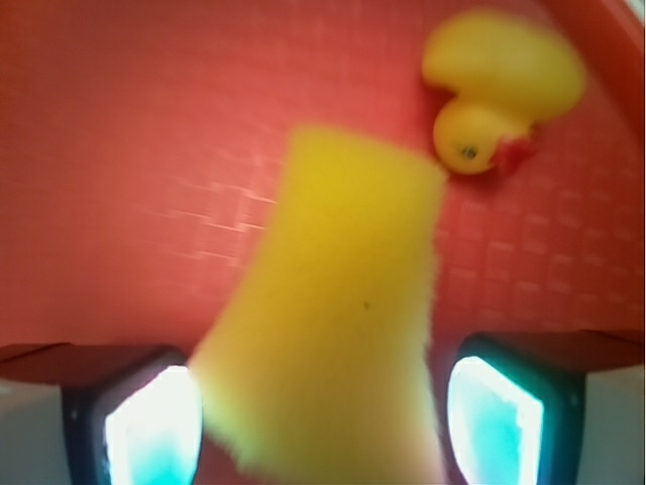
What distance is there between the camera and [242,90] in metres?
0.081

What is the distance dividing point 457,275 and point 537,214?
2.5 cm

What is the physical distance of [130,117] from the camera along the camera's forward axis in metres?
0.081

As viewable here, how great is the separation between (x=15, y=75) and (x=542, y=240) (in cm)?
14.6

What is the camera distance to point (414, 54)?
0.266ft

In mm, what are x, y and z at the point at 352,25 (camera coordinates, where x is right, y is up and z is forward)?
(12, 56, 82)

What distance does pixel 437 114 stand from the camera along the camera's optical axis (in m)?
0.080

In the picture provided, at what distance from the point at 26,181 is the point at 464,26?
108 mm

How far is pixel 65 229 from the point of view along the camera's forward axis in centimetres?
7.9

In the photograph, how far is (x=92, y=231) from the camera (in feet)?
0.260

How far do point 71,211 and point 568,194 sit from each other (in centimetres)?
12.4

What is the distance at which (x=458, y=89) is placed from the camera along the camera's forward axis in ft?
0.216

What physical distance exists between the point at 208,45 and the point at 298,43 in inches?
0.90

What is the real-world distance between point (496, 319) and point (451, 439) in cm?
3.0

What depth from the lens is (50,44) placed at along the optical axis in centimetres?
8.2

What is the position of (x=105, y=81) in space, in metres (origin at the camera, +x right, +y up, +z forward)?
(-0.052, 0.043, 0.081)

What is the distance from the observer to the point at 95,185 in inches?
3.15

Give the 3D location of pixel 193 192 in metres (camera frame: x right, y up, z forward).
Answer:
(-0.027, 0.013, 0.080)
